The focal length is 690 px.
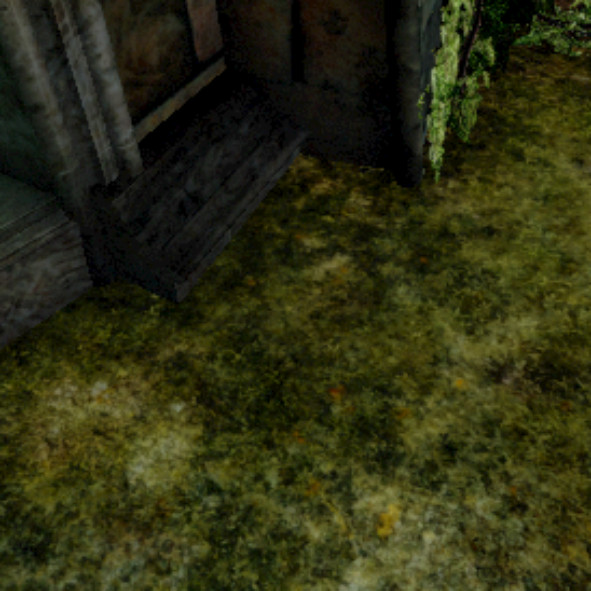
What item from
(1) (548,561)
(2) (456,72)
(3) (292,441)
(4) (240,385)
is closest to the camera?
(1) (548,561)

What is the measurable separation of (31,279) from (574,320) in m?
1.67

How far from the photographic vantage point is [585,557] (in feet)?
5.54

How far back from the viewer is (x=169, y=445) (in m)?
1.98

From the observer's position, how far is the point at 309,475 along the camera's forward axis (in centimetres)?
190

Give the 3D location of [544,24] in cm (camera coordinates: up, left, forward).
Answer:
(127, -117, 300)

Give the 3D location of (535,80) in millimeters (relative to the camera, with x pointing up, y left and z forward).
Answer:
(993, -1111, 2987)

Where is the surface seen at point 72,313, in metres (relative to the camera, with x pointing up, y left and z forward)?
(-0.04, 0.70, 2.31)

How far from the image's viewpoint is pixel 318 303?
2291 mm

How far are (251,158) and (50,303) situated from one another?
834 mm

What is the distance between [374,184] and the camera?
2669 mm

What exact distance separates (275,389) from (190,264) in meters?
0.49

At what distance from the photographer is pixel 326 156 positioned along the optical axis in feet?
9.16

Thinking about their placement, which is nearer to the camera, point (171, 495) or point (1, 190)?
point (171, 495)

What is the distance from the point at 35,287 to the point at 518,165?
1.79m

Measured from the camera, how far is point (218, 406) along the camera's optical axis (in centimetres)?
206

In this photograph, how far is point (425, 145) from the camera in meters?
2.77

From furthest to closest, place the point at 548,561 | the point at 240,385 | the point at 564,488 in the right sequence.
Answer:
the point at 240,385
the point at 564,488
the point at 548,561

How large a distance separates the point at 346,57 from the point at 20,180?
1179mm

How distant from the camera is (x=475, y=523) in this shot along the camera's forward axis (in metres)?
1.77

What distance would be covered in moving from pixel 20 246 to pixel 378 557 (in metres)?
1.31

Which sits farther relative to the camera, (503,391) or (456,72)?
(456,72)
